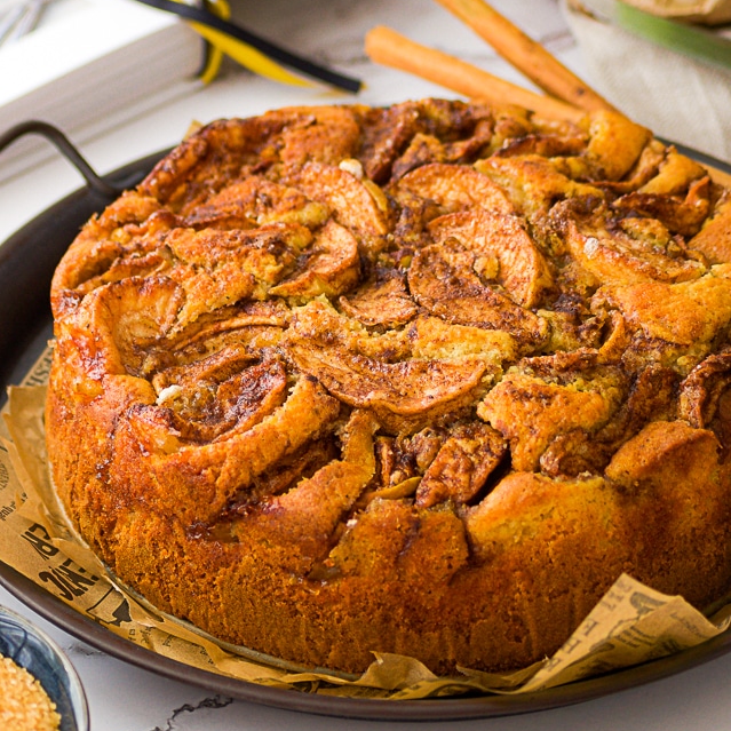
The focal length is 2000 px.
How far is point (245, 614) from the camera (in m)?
0.559
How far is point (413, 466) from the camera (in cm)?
55.5
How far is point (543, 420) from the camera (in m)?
0.553
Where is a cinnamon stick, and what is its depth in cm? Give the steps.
Position in the image: (465, 77)
Opposite edges: (366, 39), (586, 124)
Apparent size = sqrt((586 - 366)^2 + (124 - 39)^2) = 236 px
Actual size: about 8.6 cm
Depth = focal length * actual size / apparent size = 2000 * 8.6 / 236 = 72.9 cm
